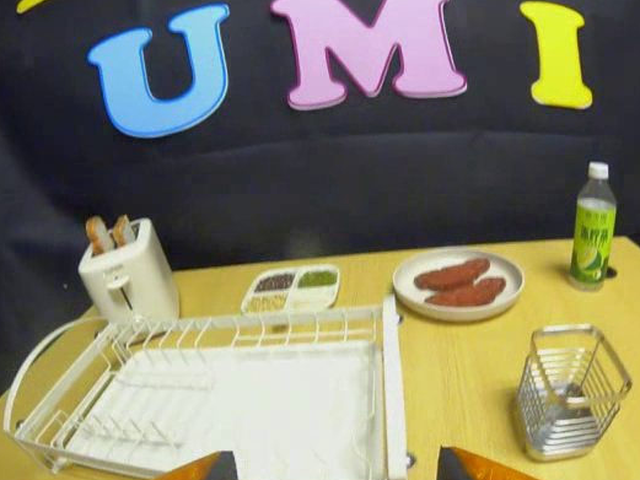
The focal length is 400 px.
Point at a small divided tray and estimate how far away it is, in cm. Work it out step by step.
Pixel: (291, 287)
Edges: (249, 289), (339, 287)
Apparent span = √((339 − 249)² + (289 − 287)²) = 90 px
Physical span ≈ 15.5 cm
Distance from the camera = focal length × physical span / apparent span = 400 × 15.5 / 90 = 68.9 cm
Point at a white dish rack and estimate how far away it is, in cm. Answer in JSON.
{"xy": [231, 399], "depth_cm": 44.2}
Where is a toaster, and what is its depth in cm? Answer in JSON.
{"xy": [129, 273], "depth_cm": 52.9}
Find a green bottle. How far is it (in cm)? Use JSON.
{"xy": [592, 227], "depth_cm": 49.0}
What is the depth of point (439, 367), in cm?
46.8
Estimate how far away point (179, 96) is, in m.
0.637
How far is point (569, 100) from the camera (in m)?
0.642
